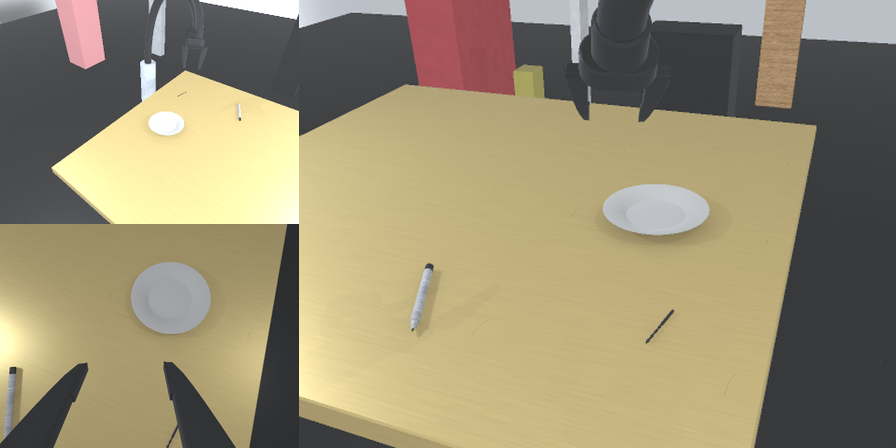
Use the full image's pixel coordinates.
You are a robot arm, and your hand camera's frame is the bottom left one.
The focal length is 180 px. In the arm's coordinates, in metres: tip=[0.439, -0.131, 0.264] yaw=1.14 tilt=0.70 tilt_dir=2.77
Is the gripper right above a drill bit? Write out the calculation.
Drill bit: at (172, 435)
Where the gripper would land if lowered straight down: (141, 374)
Gap right in the picture ~ 0.048 m
Gap up in the picture ~ -0.095 m
Picture right, in the arm's axes = (cos(yaw), sin(yaw)) = (cos(1.14), sin(1.14)) = (0.418, 0.909)
Picture up, in the arm's axes = (-sin(yaw), cos(yaw)) = (-0.909, 0.418)
Move = gap right * picture right + gap up * picture up = 0.048 * (0.418, 0.909) + (-0.095) * (-0.909, 0.418) = (0.106, 0.004) m
New position = tip + move = (0.439, -0.131) + (0.106, 0.004) = (0.545, -0.127) m
Distance to move = sqrt(0.106**2 + 0.004**2) = 0.106 m
Lined up (within 0.02 m)? 0.106 >= 0.02, so no
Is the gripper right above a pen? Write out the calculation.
Pen: at (10, 401)
Where the gripper would land if lowered straight down: (141, 374)
Gap right in the picture ~ -0.224 m
Gap up in the picture ~ -0.039 m
Picture right, in the arm's axes = (cos(yaw), sin(yaw)) = (cos(1.14), sin(1.14)) = (0.418, 0.909)
Picture up, in the arm's axes = (-sin(yaw), cos(yaw)) = (-0.909, 0.418)
Move = gap right * picture right + gap up * picture up = -0.224 * (0.418, 0.909) + (-0.039) * (-0.909, 0.418) = (-0.058, -0.220) m
New position = tip + move = (0.439, -0.131) + (-0.058, -0.220) = (0.381, -0.351) m
Distance to move = sqrt((-0.058)**2 + (-0.220)**2) = 0.228 m
Lined up (within 0.02 m)? 0.228 >= 0.02, so no
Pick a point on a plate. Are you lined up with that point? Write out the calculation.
Plate: at (170, 297)
Where the gripper would land if lowered straight down: (141, 374)
Gap right in the picture ~ 0.061 m
Gap up in the picture ~ 0.143 m
Picture right, in the arm's axes = (cos(yaw), sin(yaw)) = (cos(1.14), sin(1.14)) = (0.418, 0.909)
Picture up, in the arm's axes = (-sin(yaw), cos(yaw)) = (-0.909, 0.418)
Move = gap right * picture right + gap up * picture up = 0.061 * (0.418, 0.909) + 0.143 * (-0.909, 0.418) = (-0.104, 0.115) m
New position = tip + move = (0.439, -0.131) + (-0.104, 0.115) = (0.335, -0.016) m
Distance to move = sqrt((-0.104)**2 + 0.115**2) = 0.155 m
Lined up (within 0.02 m)? 0.155 >= 0.02, so no
